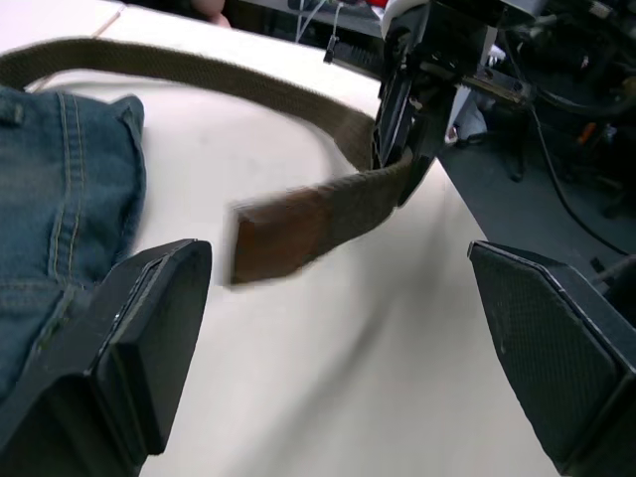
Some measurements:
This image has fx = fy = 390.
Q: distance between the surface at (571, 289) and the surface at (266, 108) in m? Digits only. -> 0.377
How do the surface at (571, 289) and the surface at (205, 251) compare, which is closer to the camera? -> surface at (571, 289)
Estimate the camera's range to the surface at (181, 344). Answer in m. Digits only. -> 0.076
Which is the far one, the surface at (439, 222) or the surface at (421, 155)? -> surface at (439, 222)
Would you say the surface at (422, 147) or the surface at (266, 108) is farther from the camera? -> surface at (266, 108)
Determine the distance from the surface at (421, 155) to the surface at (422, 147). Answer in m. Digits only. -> 0.005
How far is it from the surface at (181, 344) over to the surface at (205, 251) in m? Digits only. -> 0.026
